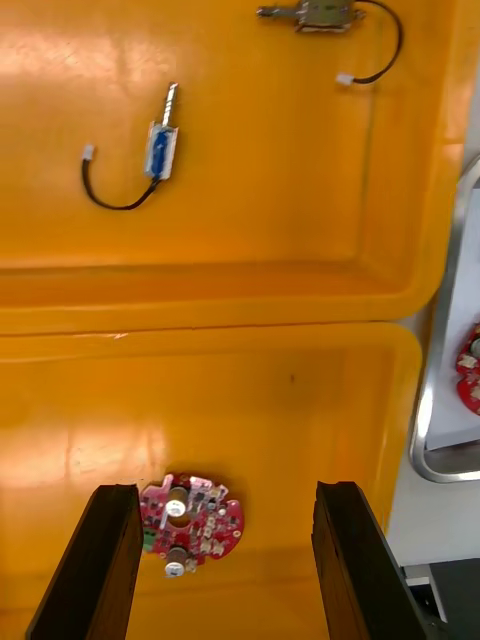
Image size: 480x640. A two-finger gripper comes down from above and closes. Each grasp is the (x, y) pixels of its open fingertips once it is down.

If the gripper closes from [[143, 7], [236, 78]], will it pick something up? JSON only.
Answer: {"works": false, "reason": "misses"}

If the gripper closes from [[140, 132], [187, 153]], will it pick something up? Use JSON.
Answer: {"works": true}

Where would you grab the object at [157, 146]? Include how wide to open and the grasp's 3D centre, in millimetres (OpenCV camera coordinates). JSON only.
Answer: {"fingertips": [[128, 139], [191, 169]], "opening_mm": 40, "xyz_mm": [-42, -94, 237]}

